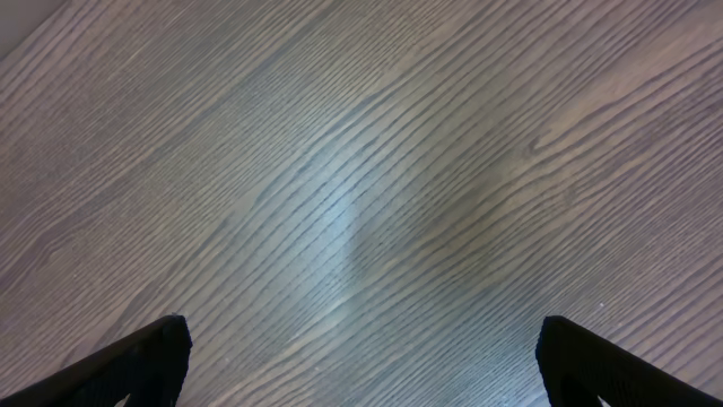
Query: Is the point at (22,257) at less than 7 in from the camera?
A: No B: Yes
Result: A
Query: dist the point at (465,149) to the point at (693,61)?
A: 7.7 in B: 3.7 in
Result: A
Query: How far off is the point at (693,61) from whoever took this picture?
A: 6.6 in B: 11.7 in
Result: B
